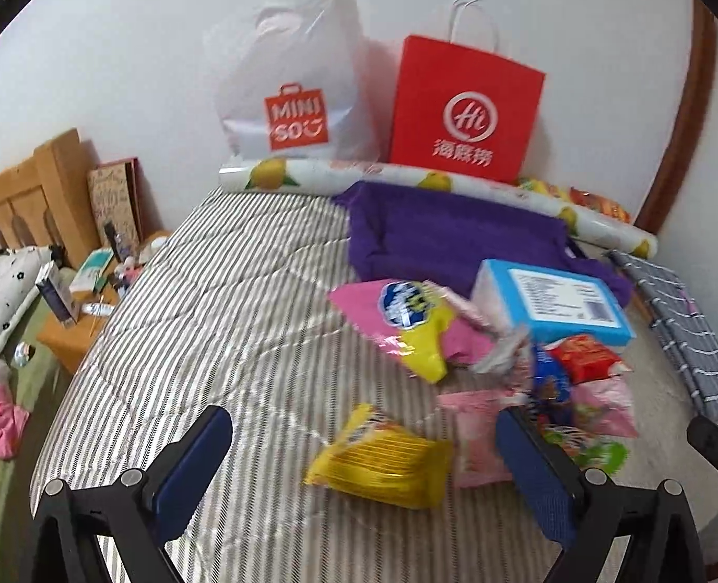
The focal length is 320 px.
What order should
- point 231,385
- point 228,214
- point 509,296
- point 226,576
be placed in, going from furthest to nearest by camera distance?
point 228,214 → point 509,296 → point 231,385 → point 226,576

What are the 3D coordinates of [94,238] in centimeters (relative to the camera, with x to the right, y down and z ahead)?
(-67.6, -15.4, 60.9)

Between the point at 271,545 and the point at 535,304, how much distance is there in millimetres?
262

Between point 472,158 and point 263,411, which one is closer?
point 263,411

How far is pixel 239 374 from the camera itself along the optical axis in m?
0.23

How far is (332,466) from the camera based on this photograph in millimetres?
161

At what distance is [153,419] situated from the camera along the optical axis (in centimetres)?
18.9

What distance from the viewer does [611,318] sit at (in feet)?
0.78

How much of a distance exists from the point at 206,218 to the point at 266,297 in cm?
20.2

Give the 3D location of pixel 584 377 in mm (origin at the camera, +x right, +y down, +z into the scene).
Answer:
(167, 60, 188)

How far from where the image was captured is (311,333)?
271mm

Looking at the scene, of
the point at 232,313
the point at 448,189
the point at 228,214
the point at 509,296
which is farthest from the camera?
the point at 448,189

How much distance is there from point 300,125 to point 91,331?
0.52 meters

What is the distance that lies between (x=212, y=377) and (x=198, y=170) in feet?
1.84

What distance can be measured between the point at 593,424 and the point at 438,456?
0.15 meters

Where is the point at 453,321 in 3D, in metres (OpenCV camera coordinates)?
(0.068, 0.021, 0.223)

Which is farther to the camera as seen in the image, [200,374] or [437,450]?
[200,374]

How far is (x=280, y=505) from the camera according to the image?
0.524 ft

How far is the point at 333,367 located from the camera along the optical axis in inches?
9.68

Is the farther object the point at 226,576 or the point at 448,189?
the point at 448,189

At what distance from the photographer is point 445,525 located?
15.6 centimetres

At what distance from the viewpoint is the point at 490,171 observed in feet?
1.60

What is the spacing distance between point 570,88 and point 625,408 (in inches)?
24.11
